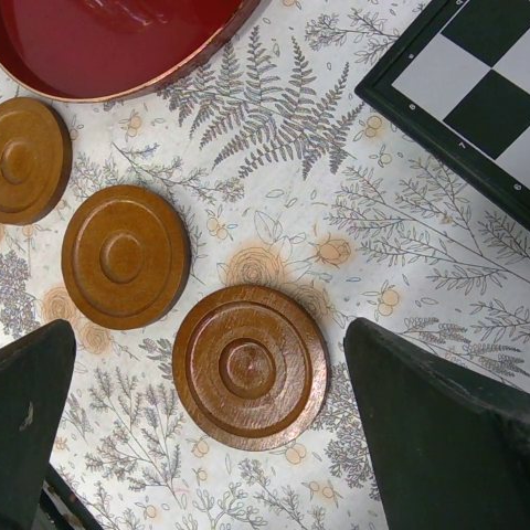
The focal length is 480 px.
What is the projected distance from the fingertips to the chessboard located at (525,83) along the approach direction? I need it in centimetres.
15.1 cm
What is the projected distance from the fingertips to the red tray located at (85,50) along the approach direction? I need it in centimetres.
30.3 cm
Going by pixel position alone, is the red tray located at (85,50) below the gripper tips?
No
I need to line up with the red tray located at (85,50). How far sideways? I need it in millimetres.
Left 103 mm
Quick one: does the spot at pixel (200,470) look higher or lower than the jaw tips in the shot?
Lower
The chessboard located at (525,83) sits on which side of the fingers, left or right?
Right
